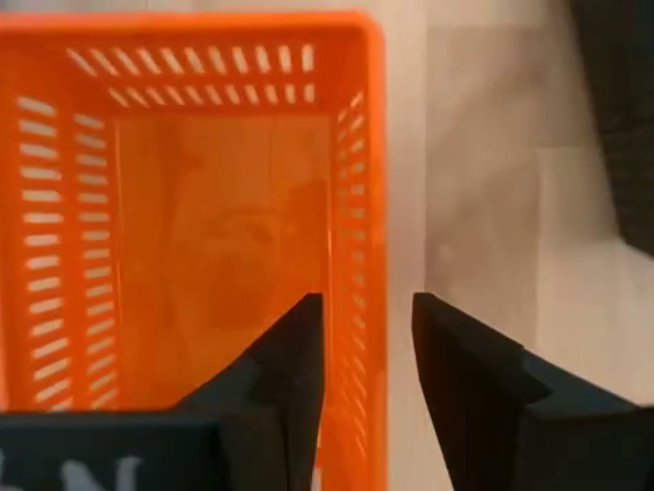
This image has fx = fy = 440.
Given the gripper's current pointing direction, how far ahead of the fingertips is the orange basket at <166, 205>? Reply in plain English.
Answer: The fingertips would draw level with the orange basket at <166, 205> after a forward move of 7.5 cm.
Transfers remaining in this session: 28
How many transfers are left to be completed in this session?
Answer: There are 28 transfers left to be completed in this session.
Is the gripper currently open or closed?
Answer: The gripper is open.
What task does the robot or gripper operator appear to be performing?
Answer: The gripper appears to be positioned over the rim of a plastic basket, possibly to grasp or move it.
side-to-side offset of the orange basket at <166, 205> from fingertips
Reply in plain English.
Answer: The lateral move that lines the hand up with the orange basket at <166, 205> is 7.5 cm to the left.
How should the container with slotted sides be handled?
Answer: It should be gripped firmly by its rim and lifted slowly so that it remains level.
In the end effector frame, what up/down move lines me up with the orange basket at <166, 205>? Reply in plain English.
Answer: Looking through the wrist camera, the vertical separation between the gripper's forward line and the orange basket at <166, 205> is 0.9 cm up.
